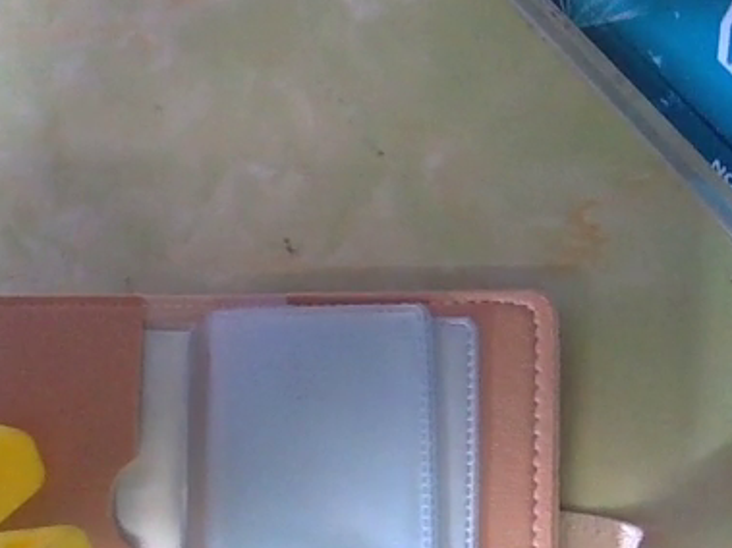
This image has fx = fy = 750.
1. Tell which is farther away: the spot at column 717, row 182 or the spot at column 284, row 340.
the spot at column 284, row 340
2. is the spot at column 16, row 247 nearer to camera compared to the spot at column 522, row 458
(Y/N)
N
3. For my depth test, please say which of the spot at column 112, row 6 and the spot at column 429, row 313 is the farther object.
the spot at column 112, row 6
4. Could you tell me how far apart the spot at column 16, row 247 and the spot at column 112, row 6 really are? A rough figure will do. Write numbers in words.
eight centimetres
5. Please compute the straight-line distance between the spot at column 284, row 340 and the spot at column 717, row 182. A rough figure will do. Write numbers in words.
nine centimetres
